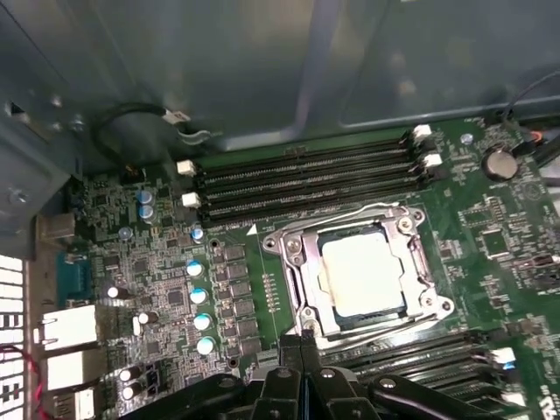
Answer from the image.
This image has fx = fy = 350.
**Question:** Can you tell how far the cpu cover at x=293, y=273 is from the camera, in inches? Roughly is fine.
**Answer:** Approx. 8 inches

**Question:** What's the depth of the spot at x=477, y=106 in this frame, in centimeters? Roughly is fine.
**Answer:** Approx. 23 centimeters

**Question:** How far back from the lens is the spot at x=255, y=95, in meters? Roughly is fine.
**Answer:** Approx. 0.18 meters

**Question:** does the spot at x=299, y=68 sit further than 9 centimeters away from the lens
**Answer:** Yes

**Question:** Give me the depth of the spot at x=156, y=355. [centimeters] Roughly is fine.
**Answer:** Approx. 18 centimeters

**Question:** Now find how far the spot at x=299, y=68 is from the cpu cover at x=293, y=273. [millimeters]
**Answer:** Approx. 108 millimeters

